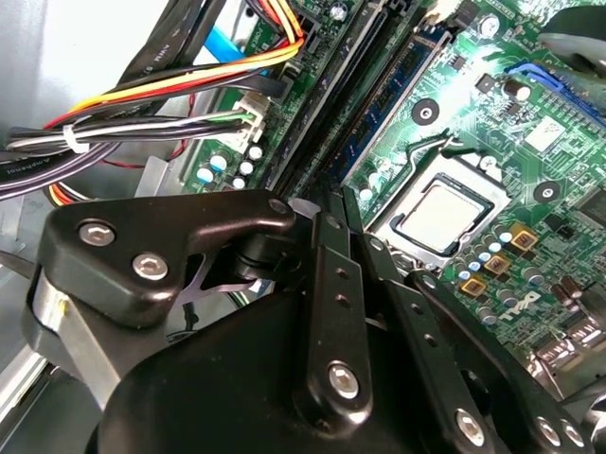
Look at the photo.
Depth to the square silver processor at <445, 213>, please. Answer in centimeters. Roughly is fine.
Answer: approx. 18 cm
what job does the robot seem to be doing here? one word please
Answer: assembly
Say which is more distant from the camera: point <272, 183> or point <114, 272>.
Answer: point <272, 183>
Tell me the distance between point <281, 277> and the square silver processor at <445, 213>. Answer in centimeters. Roughly is fine.
Answer: approx. 11 cm
Can you tell how much farther the camera is from point <281, 277> than from point <117, 224> in centimeters? Roughly is fine.
Answer: approx. 3 cm
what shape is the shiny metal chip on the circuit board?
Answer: square with rounded corners
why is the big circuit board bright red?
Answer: the circuit board is actually green, not red.
